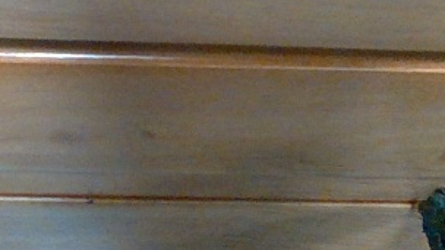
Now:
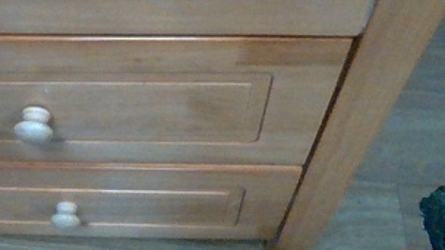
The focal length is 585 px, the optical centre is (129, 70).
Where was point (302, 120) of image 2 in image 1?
out of view
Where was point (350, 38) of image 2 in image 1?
out of view
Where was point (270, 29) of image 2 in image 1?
out of view
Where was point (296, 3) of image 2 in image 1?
out of view
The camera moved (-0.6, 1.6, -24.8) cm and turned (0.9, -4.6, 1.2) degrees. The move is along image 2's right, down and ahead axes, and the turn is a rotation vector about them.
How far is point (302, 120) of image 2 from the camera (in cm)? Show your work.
Match in image 1: out of view, so can't triangulate
Depth ≈ 37.6 cm
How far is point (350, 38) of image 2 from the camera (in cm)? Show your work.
Match in image 1: out of view, so can't triangulate
Depth ≈ 31.0 cm
